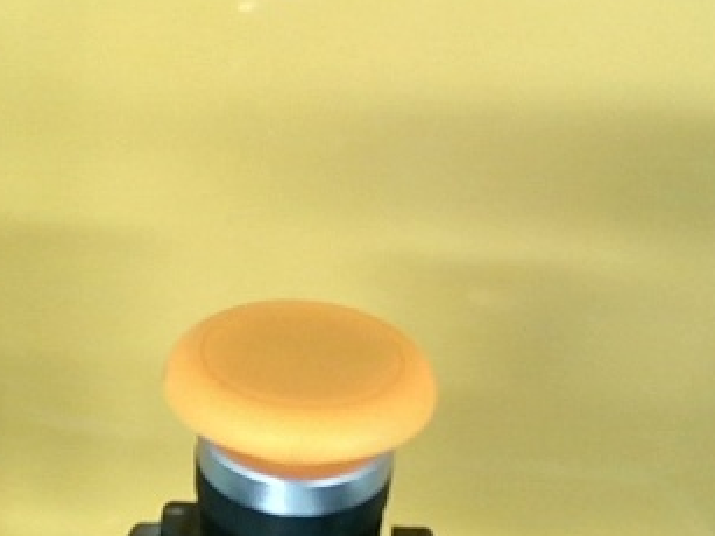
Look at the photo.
If the robot kept only the left half of the image, would the part of the yellow tray located at [643, 64] still be visible?
Answer: No
Where would you grab the yellow tray located at [643, 64], its right or left side, to pull it out toward the nearest side edge of the image?
Answer: Right
